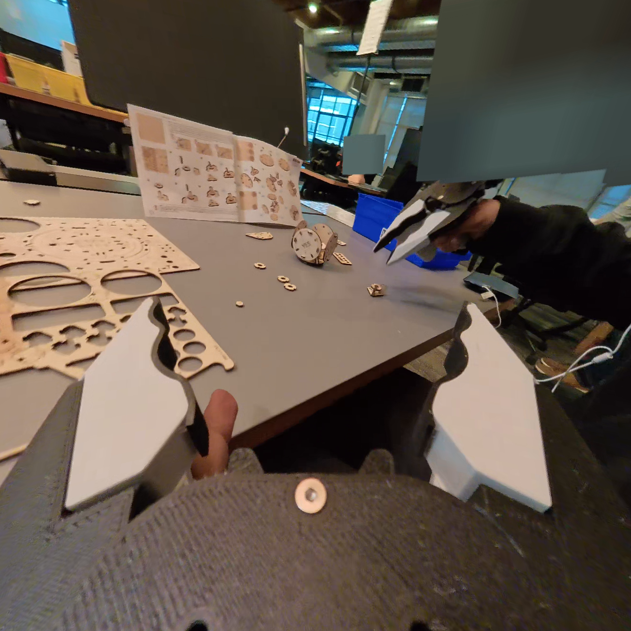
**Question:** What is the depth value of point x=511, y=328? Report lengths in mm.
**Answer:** 2288 mm

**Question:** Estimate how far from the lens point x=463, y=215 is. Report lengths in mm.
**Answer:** 347 mm

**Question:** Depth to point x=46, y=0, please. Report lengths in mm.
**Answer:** 3675 mm

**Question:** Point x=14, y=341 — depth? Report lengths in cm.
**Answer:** 18.4 cm

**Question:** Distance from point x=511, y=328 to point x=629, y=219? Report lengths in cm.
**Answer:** 99.5 cm

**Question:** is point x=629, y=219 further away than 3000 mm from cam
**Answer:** no

